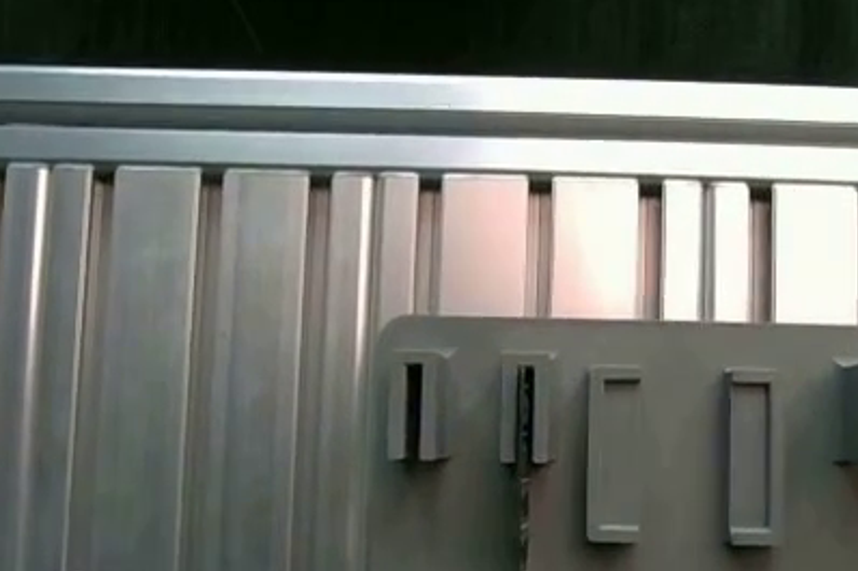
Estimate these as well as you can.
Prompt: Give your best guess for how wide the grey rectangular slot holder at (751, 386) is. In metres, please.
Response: 0.017 metres

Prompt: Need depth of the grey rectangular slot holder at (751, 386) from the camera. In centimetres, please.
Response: 28.6 centimetres

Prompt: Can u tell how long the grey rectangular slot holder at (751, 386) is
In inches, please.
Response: 2.3 inches

